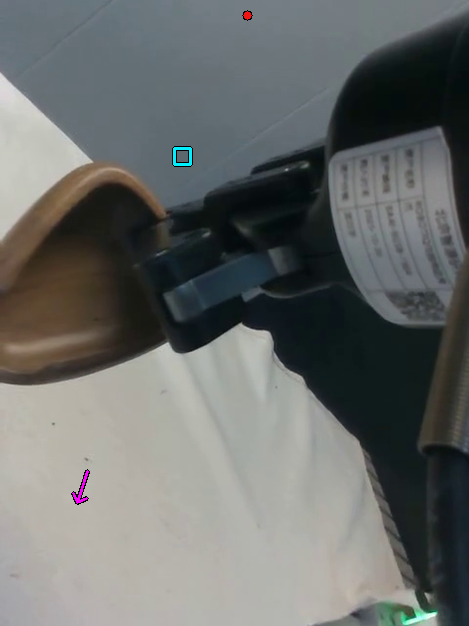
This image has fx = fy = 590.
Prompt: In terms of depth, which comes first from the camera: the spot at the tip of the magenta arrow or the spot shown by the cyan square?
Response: spot at the tip of the magenta arrow

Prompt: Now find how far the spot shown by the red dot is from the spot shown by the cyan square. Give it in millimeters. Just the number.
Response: 314

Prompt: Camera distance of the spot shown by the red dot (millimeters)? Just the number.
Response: 1163

